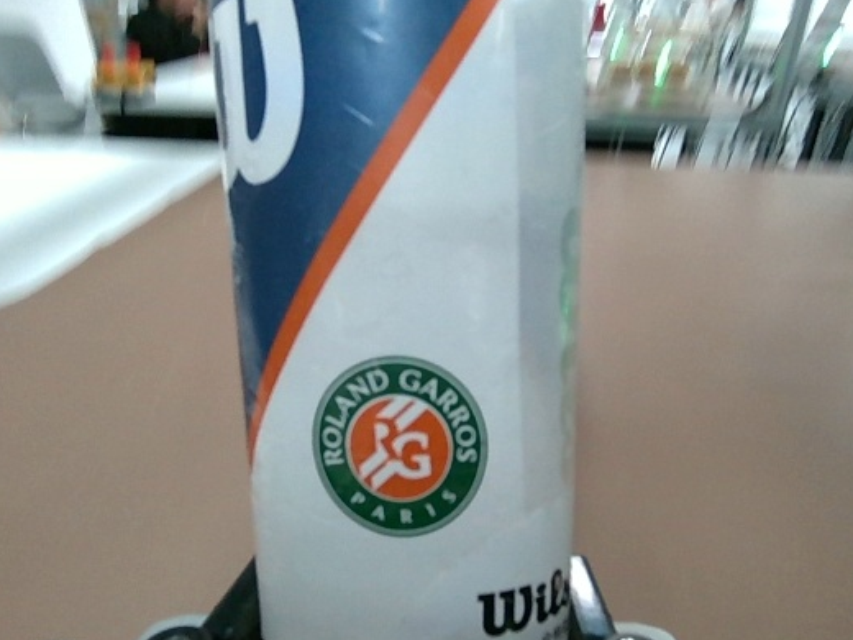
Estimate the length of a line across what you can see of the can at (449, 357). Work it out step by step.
Physical span ≈ 5.7 cm
Endpoints: (241, 357), (571, 357)
Apparent span = 571 − 241 = 330 px
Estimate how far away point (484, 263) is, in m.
0.10
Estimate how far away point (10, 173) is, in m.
1.01
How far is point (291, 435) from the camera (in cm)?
10.6
